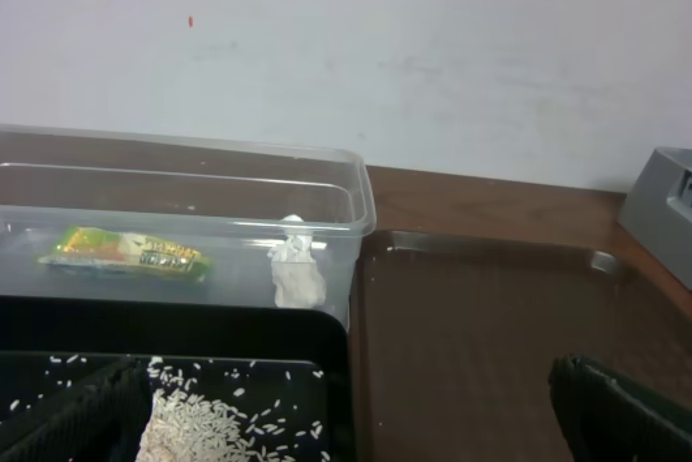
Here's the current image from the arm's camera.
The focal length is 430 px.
- the brown tray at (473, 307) offset left or right of the gripper (cm; use signs: + is right): 11
- the brown tray distance from lens (cm): 37
